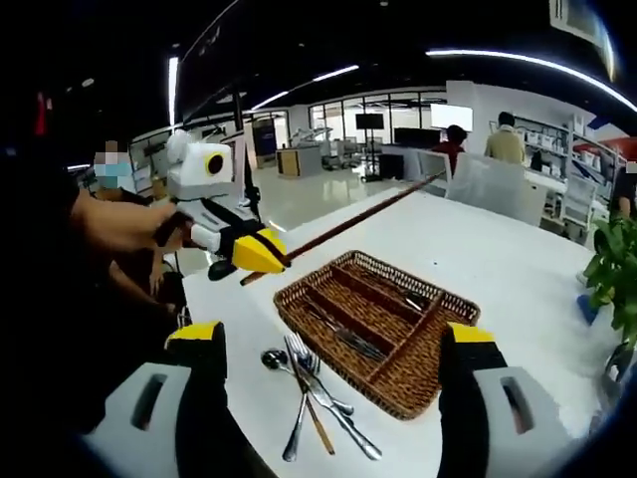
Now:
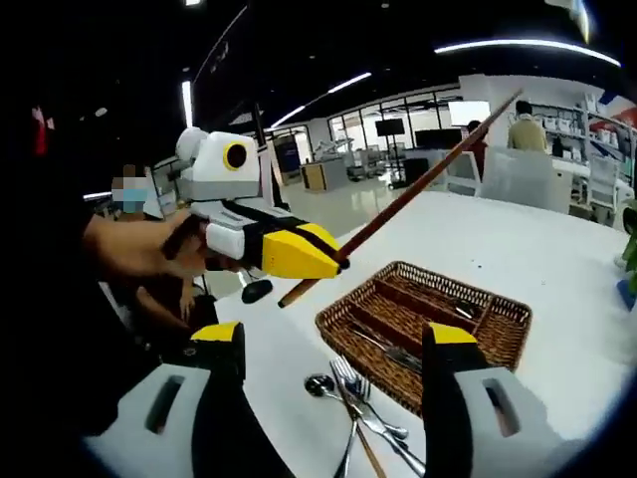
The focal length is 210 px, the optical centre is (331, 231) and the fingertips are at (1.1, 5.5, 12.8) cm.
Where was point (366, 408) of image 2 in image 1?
[315, 382]
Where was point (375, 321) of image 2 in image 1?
[329, 304]
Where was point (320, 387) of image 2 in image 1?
[275, 361]
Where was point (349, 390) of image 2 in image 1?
[301, 365]
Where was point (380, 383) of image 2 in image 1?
[329, 360]
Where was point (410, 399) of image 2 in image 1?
[356, 377]
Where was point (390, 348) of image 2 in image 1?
[341, 329]
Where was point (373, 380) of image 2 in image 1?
[323, 357]
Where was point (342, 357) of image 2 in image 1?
[296, 334]
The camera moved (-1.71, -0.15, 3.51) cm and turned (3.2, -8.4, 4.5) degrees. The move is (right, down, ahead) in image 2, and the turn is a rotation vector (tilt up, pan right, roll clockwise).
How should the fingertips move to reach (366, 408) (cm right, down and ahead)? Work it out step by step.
Match in image 1: (315, 382)
Lens distortion: too large to triangulate
Estimated depth ~ 22.3 cm
Right of the camera ~ 5.2 cm
Down from the camera ~ 26.1 cm
Offset = (right, down, depth) - fingertips = (5.2, 26.1, 22.3) - (1.1, 5.5, 12.8) = (4.1, 20.6, 9.5) cm
Between the fingers? no
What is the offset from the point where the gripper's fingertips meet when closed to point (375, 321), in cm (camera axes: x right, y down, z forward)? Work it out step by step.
Match in image 1: (329, 304)
Lens distortion: small
Corrected for the turn = (329, 304) rotated by (-3.2, 8.4, -4.5) degrees = (367, 317)
Shift in x = 367 - 375 = -8 px, too small to triangulate
Estimated depth ~ 35.7 cm
Right of the camera ~ 8.2 cm
Down from the camera ~ 16.5 cm
Offset = (right, down, depth) - fingertips = (8.2, 16.5, 35.7) - (1.1, 5.5, 12.8) = (7.1, 11.0, 22.9) cm
Between the fingers? no
